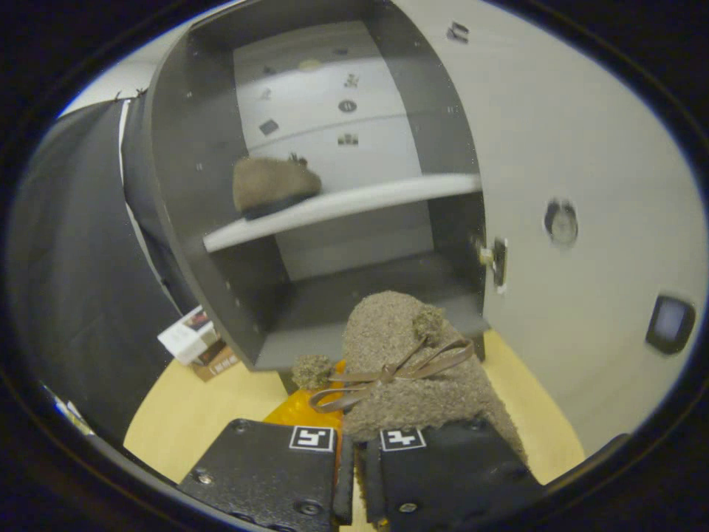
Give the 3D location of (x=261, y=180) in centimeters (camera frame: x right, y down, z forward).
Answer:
(-10.8, -11.4, 24.6)

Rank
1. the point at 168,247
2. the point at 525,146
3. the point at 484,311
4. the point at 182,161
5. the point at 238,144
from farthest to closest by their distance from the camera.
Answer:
the point at 168,247 → the point at 238,144 → the point at 484,311 → the point at 182,161 → the point at 525,146

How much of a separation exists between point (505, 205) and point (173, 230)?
13.81 inches

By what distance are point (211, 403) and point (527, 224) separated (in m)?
0.63

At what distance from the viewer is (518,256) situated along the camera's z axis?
194 millimetres

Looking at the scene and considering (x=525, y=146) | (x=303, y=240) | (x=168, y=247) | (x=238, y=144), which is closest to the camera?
(x=525, y=146)

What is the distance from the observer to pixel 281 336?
0.36m

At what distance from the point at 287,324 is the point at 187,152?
0.36 metres

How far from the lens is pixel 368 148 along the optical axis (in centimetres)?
43.2

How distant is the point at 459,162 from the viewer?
26.9 cm

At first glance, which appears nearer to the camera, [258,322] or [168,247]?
[258,322]

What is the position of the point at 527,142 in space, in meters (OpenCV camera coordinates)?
(0.140, -0.114, 0.125)

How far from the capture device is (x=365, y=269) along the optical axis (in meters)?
0.54

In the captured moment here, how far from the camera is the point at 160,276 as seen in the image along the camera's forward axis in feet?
2.49

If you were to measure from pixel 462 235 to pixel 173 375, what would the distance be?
31.06 inches

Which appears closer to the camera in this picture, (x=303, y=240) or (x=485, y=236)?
(x=485, y=236)

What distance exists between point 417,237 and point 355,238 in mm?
142

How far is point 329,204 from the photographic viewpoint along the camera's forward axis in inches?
9.74

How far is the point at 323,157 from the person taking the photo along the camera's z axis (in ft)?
1.43

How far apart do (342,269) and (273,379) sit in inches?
12.93

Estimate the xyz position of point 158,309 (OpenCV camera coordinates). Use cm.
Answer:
(-81.5, 20.3, 71.5)

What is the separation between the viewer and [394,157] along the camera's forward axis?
44.0 centimetres

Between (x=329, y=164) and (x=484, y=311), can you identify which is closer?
(x=484, y=311)
